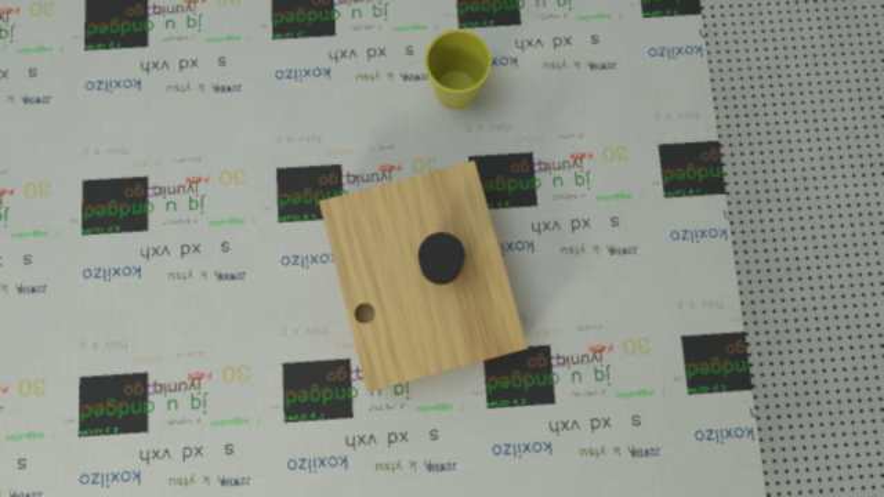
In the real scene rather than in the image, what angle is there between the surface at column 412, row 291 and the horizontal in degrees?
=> 0
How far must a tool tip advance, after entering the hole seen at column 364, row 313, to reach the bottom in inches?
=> 1
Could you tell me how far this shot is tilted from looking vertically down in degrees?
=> 8
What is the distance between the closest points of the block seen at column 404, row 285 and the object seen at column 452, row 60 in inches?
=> 3
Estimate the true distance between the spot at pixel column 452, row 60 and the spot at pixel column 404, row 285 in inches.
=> 11
